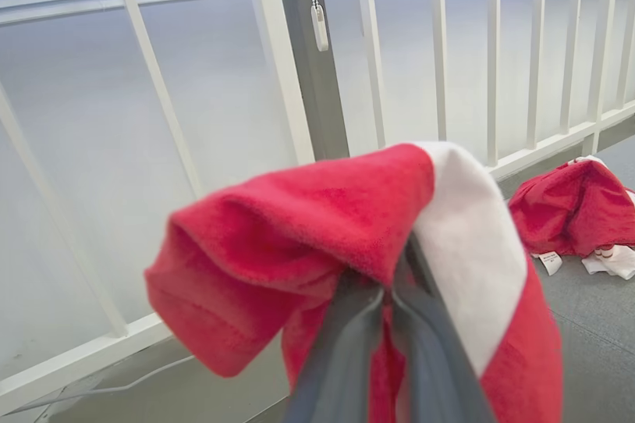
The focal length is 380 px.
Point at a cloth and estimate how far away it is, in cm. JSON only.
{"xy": [579, 215], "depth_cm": 51.4}
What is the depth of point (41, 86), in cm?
67.1
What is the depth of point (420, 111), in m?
1.20
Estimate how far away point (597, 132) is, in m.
1.39
